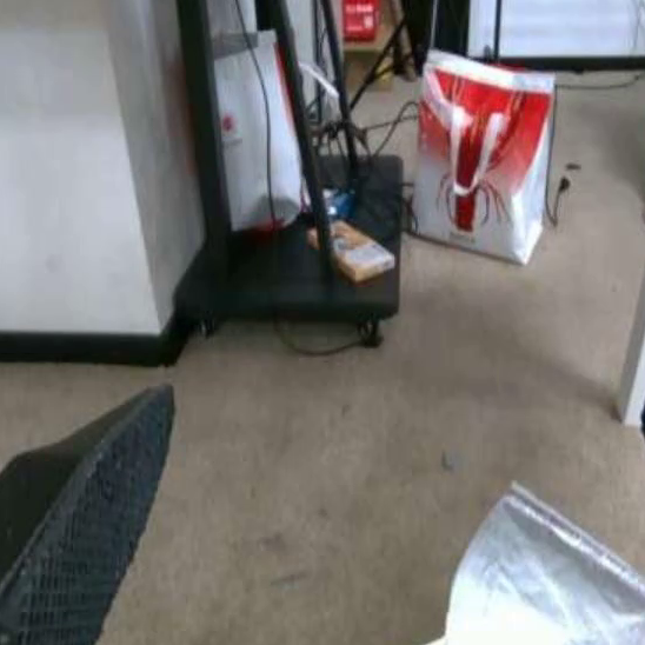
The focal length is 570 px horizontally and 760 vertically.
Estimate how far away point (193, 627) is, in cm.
65.9
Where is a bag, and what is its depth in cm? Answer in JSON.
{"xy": [483, 113], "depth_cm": 118.5}
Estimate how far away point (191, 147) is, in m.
1.108
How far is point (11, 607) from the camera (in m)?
0.068
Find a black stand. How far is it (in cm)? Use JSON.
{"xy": [244, 274], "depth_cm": 109.4}
